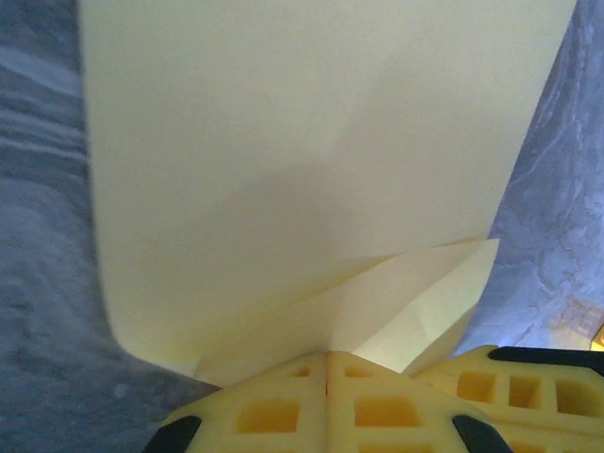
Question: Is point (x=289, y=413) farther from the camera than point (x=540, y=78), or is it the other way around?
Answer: Point (x=540, y=78).

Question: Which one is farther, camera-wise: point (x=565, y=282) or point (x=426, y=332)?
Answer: Point (x=565, y=282).

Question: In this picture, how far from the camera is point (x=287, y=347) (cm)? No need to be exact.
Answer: Approximately 8 cm.

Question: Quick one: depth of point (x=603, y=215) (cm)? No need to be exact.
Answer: Approximately 19 cm.

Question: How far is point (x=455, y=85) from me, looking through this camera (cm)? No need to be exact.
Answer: Approximately 8 cm.

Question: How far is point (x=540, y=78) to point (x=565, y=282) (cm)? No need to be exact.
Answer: Approximately 13 cm.

